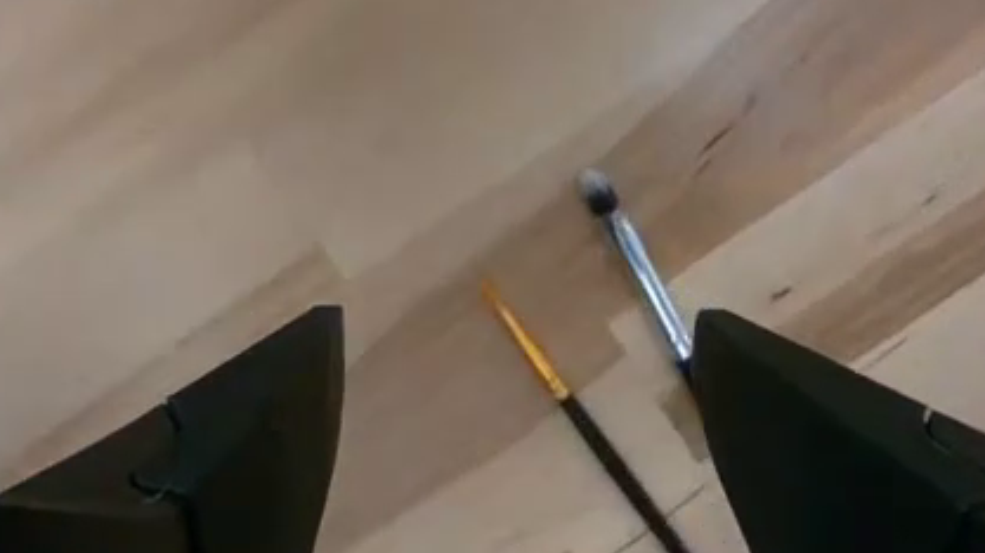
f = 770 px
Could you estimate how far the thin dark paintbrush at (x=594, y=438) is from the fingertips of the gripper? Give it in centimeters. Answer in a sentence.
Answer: Measured at the fingertips, my distance to the thin dark paintbrush at (x=594, y=438) is 9.5 cm.
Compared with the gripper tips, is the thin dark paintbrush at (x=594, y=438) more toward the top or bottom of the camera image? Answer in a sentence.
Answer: The thin dark paintbrush at (x=594, y=438) is nearer the bottom of the camera image than the gripper tips.
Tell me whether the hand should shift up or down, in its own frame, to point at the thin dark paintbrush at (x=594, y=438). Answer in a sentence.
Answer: For pointing at the thin dark paintbrush at (x=594, y=438), the required vertical shift in gripper coordinates is down.
